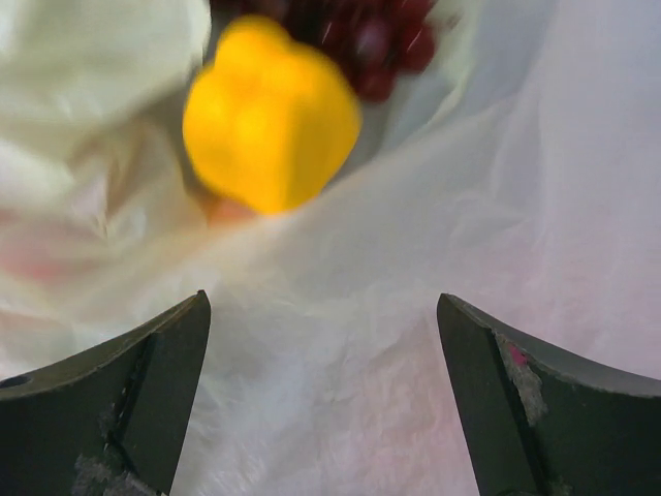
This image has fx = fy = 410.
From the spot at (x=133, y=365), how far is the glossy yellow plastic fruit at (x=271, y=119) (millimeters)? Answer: 96
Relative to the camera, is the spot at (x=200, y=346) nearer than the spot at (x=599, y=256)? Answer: Yes
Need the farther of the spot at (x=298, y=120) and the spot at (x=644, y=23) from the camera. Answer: spot at (x=644, y=23)
